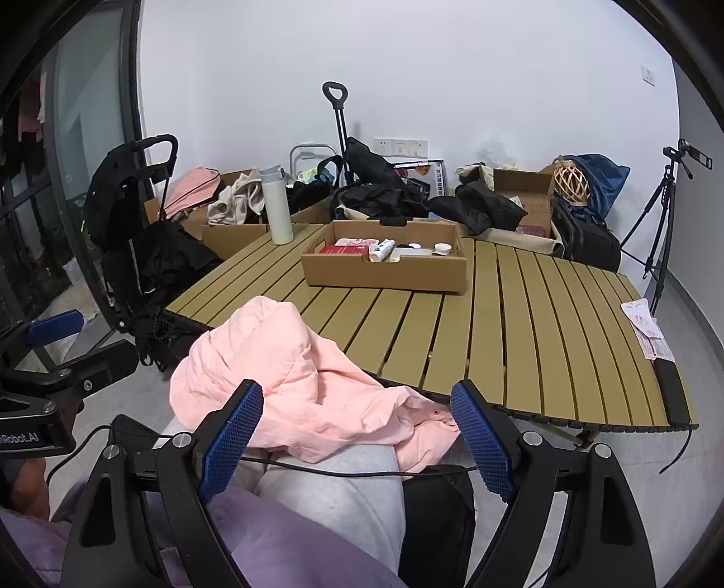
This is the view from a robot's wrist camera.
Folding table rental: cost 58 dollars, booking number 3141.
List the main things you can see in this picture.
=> A slatted table, a cardboard box, a pale bottle, a pink cloth, a tripod, black bags, a wall outlet panel and gripper jaws with blue pads.
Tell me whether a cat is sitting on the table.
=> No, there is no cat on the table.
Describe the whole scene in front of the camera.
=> A slatted tan table stands in a white-walled room, with an open cardboard box and a pale bottle on top. Bags, clothes and more boxes are piled behind it, and a tripod stands to the right. In the foreground, a pink cloth lies over the lap of a seated person, between two black gripper jaws with blue pads.
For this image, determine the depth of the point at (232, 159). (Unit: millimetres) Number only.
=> 1431
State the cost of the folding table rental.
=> 58 dollars
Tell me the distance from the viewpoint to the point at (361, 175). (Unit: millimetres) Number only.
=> 1036
